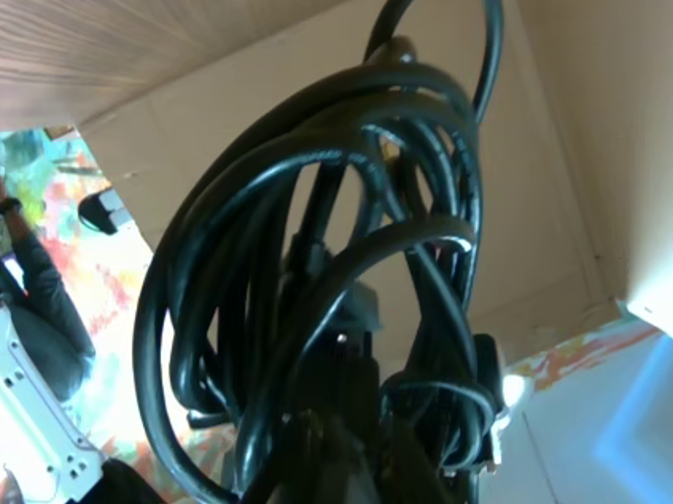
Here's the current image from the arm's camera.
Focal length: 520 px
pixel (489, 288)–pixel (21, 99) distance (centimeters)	83
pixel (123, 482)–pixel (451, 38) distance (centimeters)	82
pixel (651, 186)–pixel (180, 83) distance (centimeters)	76
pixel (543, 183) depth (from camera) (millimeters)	982
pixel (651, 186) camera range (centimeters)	74
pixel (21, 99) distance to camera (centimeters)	55
